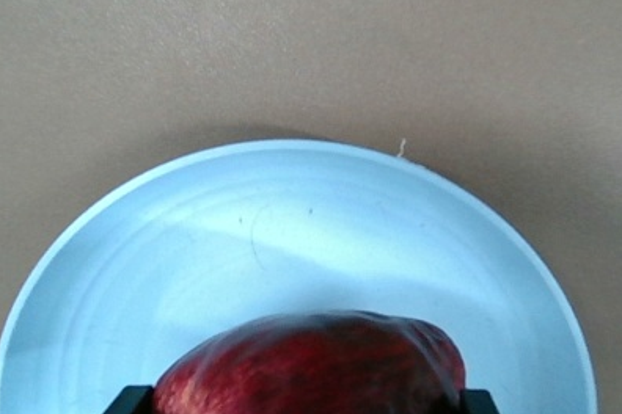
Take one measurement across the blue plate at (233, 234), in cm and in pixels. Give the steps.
Physical span ≈ 17.4 cm
Edge pixels: (15, 306), (569, 307)
Span in pixels = sqrt((569 - 15)^2 + (307 - 306)^2) = 554 px
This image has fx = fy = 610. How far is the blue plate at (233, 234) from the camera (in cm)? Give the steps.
Depth = focal length * physical span / span in pixels = 610 * 17.4 / 554 = 19.2 cm
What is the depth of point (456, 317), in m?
0.211
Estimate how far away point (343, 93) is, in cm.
20.5
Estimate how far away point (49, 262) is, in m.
0.186
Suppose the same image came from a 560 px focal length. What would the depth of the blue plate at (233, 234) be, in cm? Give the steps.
Depth = focal length * physical span / span in pixels = 560 * 17.4 / 554 = 17.6 cm
